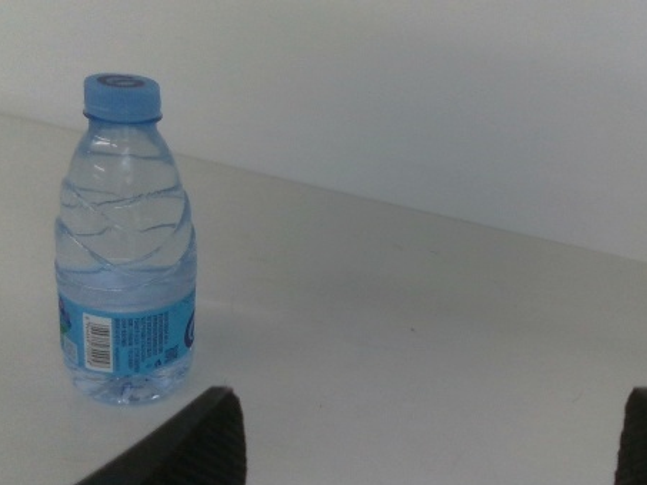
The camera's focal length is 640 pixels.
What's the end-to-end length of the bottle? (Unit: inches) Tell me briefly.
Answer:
It measures roughly 7 in.
